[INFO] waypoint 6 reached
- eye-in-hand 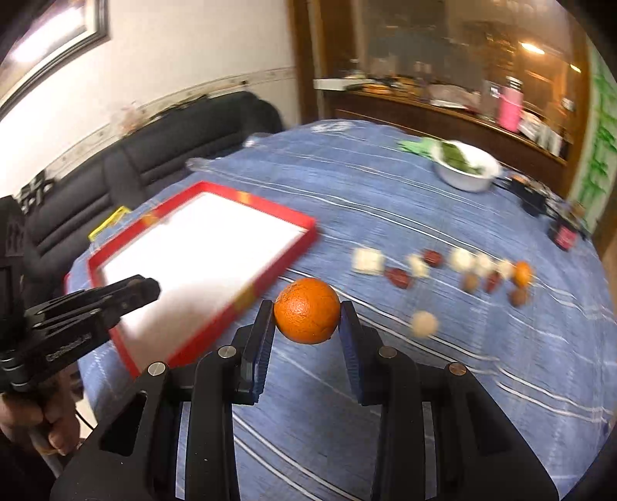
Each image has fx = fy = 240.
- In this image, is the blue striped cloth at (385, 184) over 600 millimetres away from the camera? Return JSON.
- {"answer": false}
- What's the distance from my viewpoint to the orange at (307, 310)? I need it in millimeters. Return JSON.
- {"answer_mm": 103}
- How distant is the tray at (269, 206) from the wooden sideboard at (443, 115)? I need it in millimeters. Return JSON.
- {"answer_mm": 719}
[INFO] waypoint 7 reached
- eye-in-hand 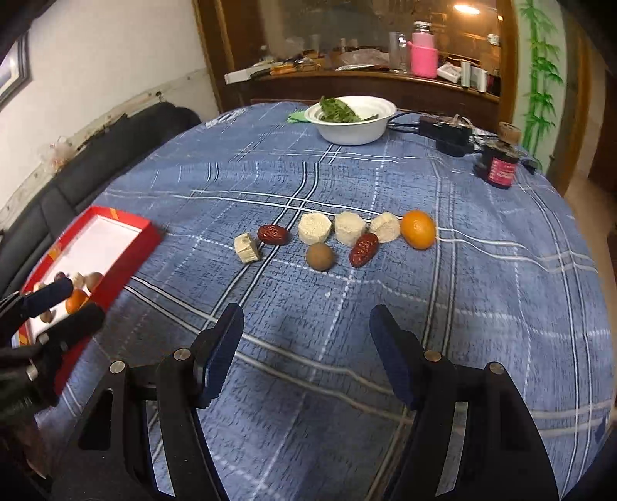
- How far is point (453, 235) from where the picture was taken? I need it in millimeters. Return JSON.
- {"answer_mm": 189}
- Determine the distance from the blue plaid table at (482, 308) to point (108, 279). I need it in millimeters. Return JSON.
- {"answer_mm": 335}
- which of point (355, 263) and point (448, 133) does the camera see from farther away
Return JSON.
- {"answer": "point (448, 133)"}
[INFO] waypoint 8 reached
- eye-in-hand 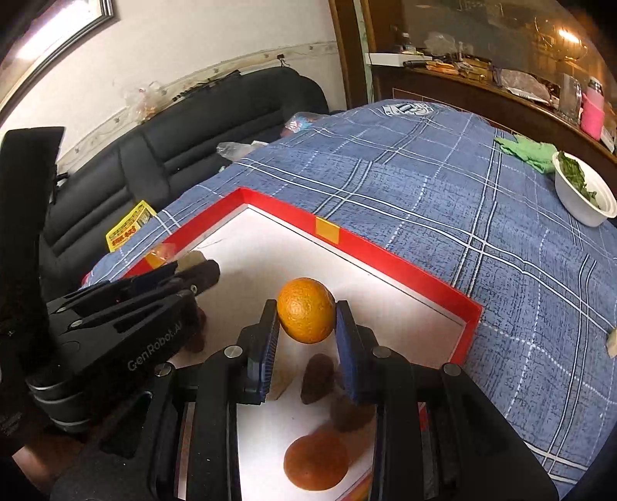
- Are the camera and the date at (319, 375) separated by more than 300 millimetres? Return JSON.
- {"answer": false}
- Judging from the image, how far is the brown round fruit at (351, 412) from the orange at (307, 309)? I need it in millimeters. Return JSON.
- {"answer_mm": 76}
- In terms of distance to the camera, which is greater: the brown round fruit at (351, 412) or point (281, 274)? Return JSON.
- {"answer": "point (281, 274)"}
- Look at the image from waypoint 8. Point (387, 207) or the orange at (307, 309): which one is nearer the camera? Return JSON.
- {"answer": "orange at (307, 309)"}
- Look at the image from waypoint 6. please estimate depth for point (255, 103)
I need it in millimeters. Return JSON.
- {"answer_mm": 1157}
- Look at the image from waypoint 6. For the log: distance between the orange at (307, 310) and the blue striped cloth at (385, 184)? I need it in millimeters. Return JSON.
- {"answer_mm": 333}
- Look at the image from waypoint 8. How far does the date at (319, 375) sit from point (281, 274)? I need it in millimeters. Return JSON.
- {"answer_mm": 89}
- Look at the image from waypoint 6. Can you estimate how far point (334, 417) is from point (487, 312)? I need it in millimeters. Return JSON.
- {"answer_mm": 185}
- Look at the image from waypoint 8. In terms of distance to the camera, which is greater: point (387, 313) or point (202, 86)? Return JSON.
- {"answer": "point (202, 86)"}
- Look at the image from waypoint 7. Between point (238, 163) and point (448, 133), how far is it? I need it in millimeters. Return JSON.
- {"answer_mm": 319}
